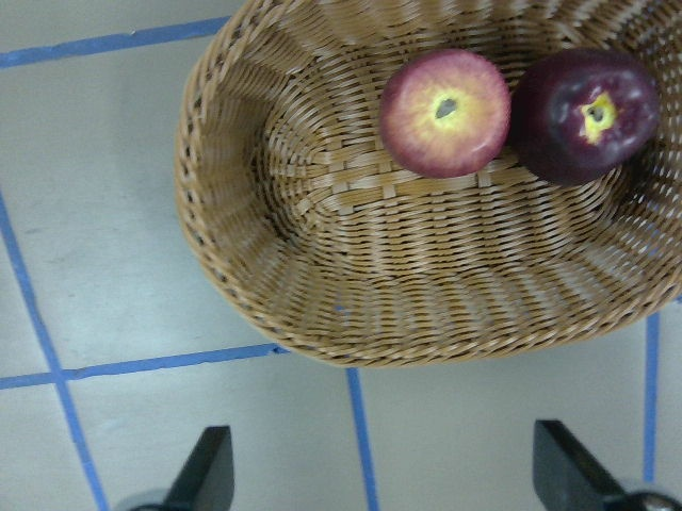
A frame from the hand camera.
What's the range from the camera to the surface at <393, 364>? 0.320 m.
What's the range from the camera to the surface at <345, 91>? 0.327 m.
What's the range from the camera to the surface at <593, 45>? 0.324 m.
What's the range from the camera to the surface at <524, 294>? 0.339 m.
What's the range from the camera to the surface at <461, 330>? 0.326 m.
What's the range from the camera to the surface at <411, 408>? 0.404 m.
